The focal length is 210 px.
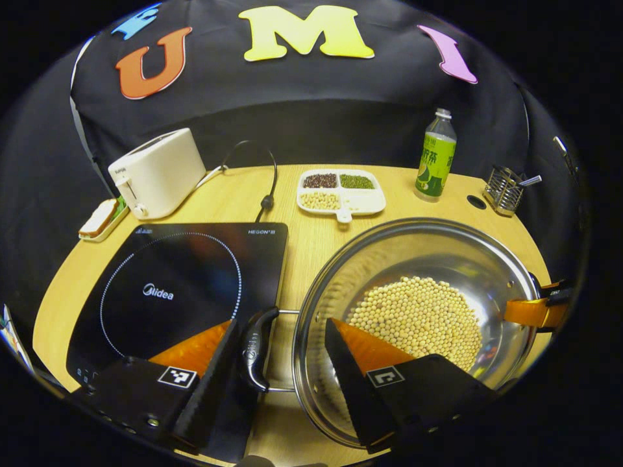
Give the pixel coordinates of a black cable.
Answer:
(267, 202)

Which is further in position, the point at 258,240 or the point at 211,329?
the point at 258,240

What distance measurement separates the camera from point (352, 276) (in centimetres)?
18.5

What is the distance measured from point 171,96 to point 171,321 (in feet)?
2.058

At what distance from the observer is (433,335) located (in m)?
0.157

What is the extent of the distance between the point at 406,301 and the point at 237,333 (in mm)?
167

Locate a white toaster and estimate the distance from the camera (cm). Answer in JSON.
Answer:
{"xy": [158, 171], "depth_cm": 28.7}

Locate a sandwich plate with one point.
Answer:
[100,220]

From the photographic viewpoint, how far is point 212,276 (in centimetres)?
18.7

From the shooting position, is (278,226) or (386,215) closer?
(278,226)

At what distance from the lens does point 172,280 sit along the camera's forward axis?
18.0 cm

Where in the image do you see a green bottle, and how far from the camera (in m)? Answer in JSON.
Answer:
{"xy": [437, 155], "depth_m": 0.276}

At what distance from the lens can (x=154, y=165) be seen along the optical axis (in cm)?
27.3

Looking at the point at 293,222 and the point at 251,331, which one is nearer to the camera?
the point at 251,331

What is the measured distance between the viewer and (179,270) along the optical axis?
0.625 feet

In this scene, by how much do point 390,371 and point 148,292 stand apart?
0.232 meters

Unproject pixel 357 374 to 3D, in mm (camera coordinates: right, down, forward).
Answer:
(24, 73, 74)

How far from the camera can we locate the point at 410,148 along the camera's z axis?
0.515 meters

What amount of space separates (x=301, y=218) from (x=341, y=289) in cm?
17.5

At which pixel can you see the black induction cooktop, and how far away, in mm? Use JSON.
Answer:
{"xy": [178, 292], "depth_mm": 169}

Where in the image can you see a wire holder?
(505, 191)

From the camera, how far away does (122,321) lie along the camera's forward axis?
5.09 inches

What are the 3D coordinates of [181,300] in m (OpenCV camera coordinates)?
(-0.124, 0.075, 0.162)
